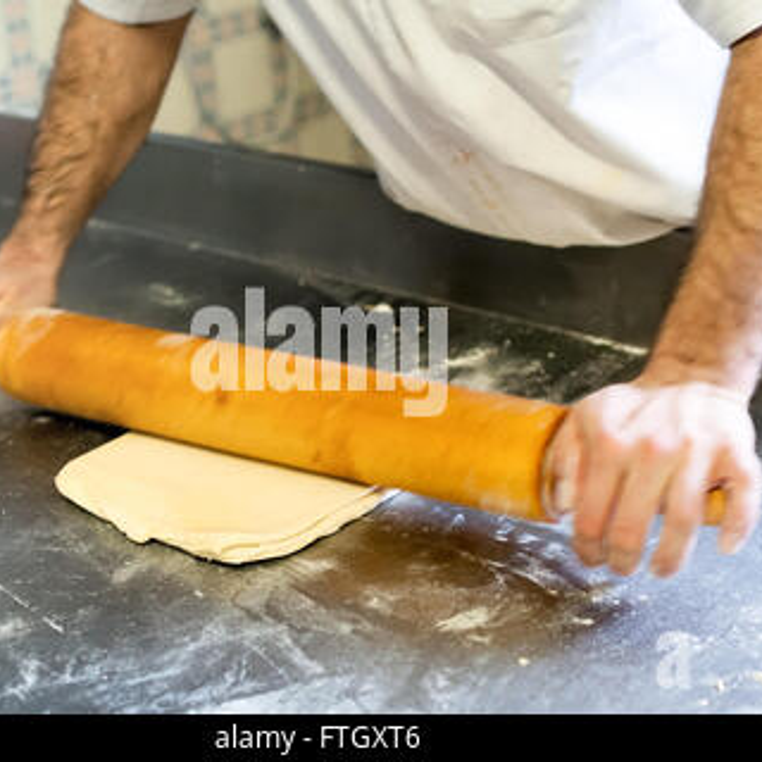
How much length does the flattened dough have? In inches, please. Just the number.

7.5

